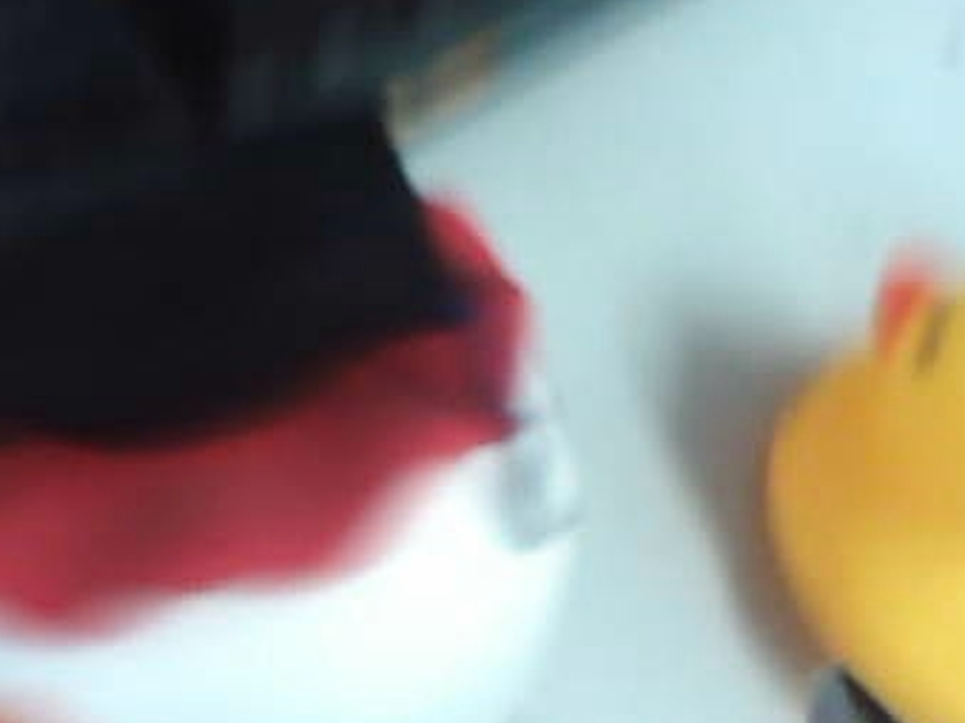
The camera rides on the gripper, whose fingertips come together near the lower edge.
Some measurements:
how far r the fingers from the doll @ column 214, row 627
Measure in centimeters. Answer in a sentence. The straight-line distance between the gripper tips and the doll @ column 214, row 627 is 1.2 cm.
